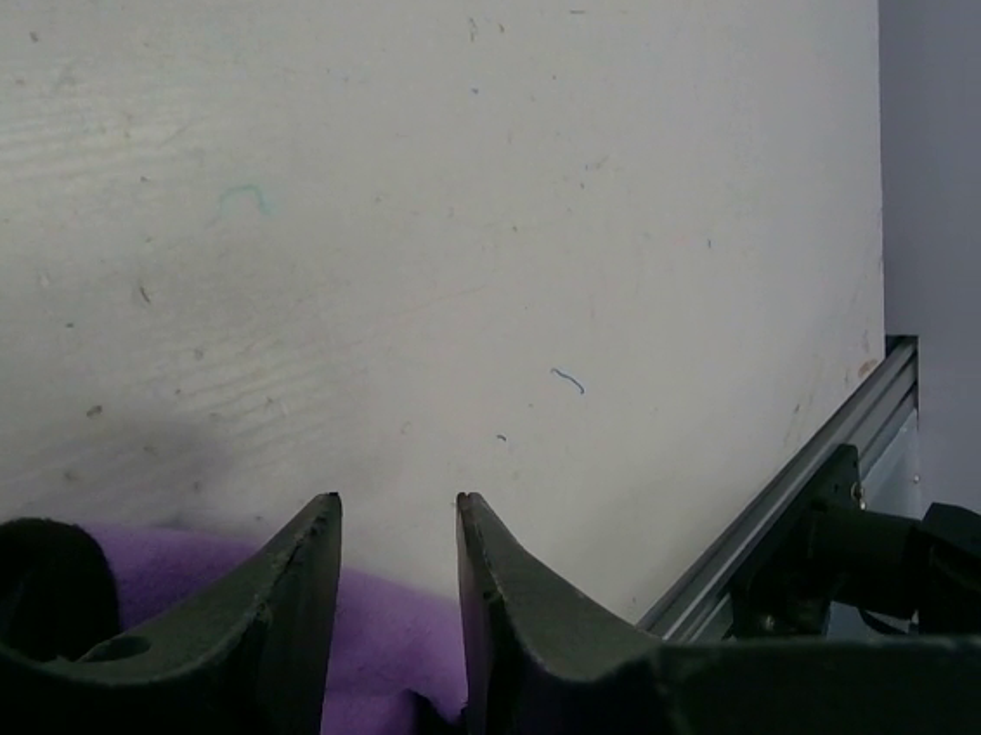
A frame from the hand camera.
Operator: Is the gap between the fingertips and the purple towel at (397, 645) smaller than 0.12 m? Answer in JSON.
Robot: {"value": true}
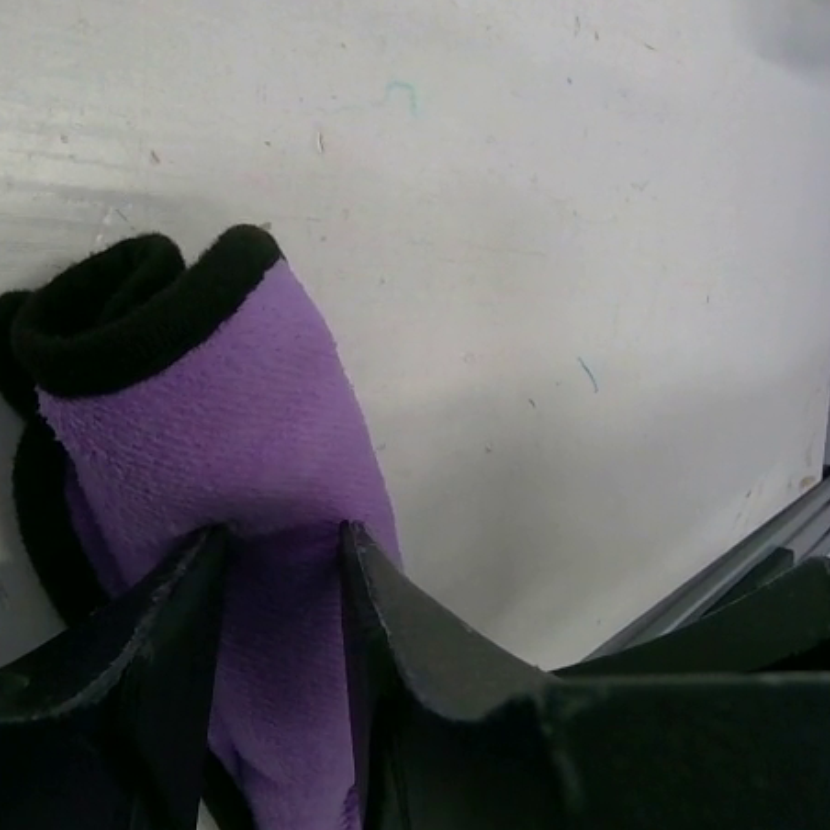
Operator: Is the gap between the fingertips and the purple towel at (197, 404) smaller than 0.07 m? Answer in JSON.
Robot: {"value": true}
